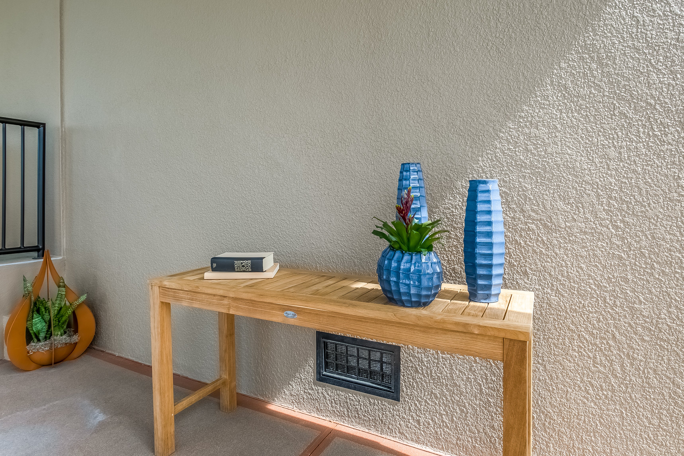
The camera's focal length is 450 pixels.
How far away from the viewer does the black hardcover book @ (x=242, y=262) sit?
Answer:
151 centimeters
Compute the norm of the vector from the black hardcover book @ (x=242, y=262) to the cream-colored book @ (x=243, y=274).
Answer:
4 centimeters
How far do you reckon the table leg @ (x=227, y=361) is from the slatted wooden tabletop @ (x=364, y=303)?
Answer:
87 centimeters
Tell me the distance between pixel (x=574, y=390) and pixel (x=68, y=44).
Answer:
294 centimeters
